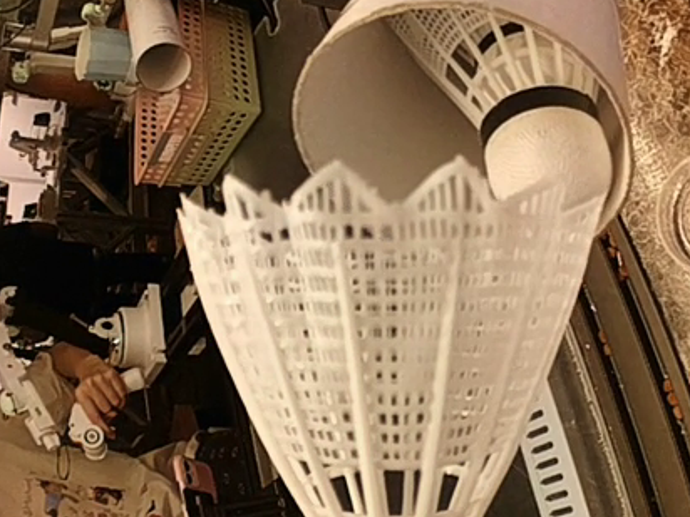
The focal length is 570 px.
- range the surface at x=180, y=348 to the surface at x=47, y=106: 3.31 m
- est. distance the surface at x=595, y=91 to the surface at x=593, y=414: 0.26 m
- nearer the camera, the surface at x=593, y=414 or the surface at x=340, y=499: the surface at x=340, y=499
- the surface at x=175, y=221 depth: 3.58 m
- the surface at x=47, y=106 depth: 3.45 m
